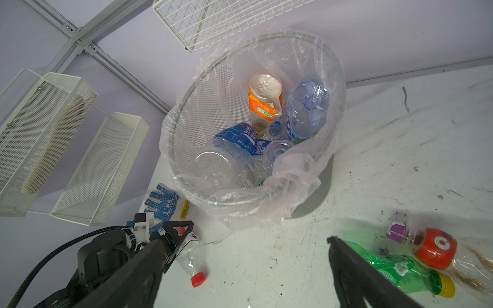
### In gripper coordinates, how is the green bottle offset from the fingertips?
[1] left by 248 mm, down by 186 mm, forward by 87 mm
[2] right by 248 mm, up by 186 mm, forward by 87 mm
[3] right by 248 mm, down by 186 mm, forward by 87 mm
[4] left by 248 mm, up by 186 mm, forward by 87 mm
[3] right by 248 mm, down by 186 mm, forward by 87 mm

